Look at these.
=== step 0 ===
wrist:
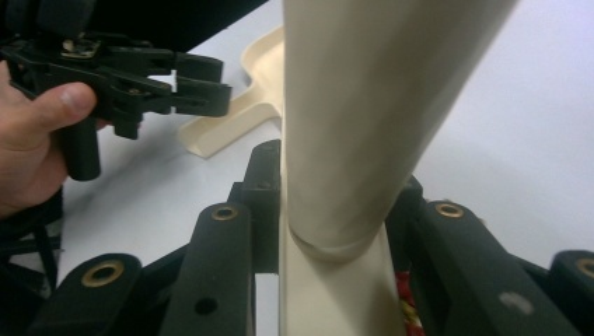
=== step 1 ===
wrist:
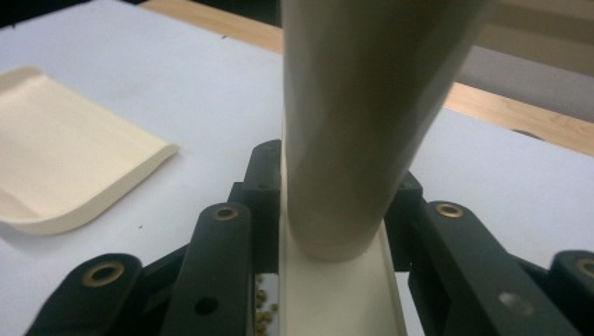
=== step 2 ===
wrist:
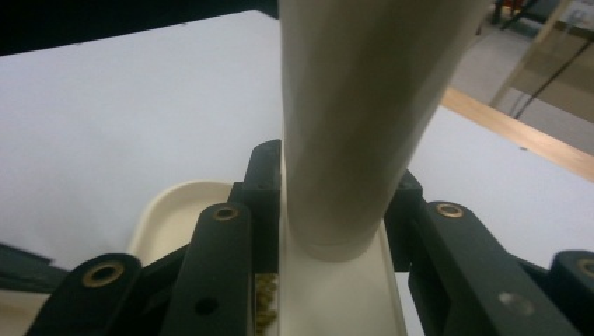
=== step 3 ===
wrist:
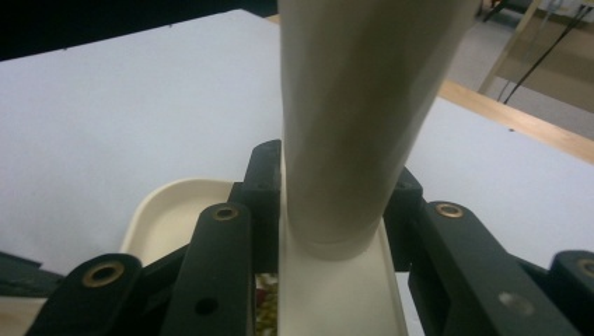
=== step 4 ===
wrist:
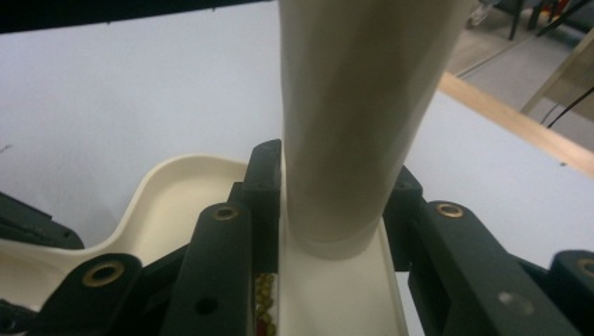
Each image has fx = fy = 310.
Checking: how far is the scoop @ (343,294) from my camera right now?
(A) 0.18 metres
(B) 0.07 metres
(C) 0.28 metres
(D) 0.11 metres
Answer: (B) 0.07 metres
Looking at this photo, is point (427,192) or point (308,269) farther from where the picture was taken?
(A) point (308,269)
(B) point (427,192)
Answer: (B) point (427,192)
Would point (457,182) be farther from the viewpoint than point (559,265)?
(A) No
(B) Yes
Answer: (B) Yes
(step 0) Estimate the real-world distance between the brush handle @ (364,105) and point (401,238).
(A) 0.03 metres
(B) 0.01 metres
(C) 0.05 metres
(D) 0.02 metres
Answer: (C) 0.05 metres
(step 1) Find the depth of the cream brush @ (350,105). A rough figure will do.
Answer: 0.05 metres.
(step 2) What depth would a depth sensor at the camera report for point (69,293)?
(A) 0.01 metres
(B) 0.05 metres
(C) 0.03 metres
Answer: (B) 0.05 metres
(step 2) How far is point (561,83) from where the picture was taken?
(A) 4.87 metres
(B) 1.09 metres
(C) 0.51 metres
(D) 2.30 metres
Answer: (B) 1.09 metres
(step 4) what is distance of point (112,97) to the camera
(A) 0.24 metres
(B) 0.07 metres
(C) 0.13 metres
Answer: (A) 0.24 metres
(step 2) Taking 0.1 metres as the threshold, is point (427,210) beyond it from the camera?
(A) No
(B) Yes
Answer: (A) No
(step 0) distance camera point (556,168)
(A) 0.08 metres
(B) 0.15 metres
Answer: (B) 0.15 metres
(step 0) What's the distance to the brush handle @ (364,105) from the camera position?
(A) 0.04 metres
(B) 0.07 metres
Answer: (A) 0.04 metres
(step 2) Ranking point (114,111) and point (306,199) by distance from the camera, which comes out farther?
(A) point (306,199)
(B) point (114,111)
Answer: (B) point (114,111)
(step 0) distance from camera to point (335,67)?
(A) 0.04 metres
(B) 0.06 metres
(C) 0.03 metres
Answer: (A) 0.04 metres
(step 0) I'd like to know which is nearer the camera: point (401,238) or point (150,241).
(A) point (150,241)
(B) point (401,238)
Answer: (B) point (401,238)
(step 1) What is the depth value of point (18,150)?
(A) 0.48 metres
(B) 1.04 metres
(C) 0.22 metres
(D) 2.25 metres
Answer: (C) 0.22 metres
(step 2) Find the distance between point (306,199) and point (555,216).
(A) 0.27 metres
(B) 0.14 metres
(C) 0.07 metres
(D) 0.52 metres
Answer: (A) 0.27 metres
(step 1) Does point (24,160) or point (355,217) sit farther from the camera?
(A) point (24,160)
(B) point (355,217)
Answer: (A) point (24,160)
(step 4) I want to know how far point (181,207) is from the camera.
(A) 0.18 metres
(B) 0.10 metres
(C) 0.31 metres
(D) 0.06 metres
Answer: (A) 0.18 metres
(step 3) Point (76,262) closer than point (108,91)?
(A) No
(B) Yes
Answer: (B) Yes
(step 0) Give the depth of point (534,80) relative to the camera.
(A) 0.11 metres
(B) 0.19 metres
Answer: (B) 0.19 metres
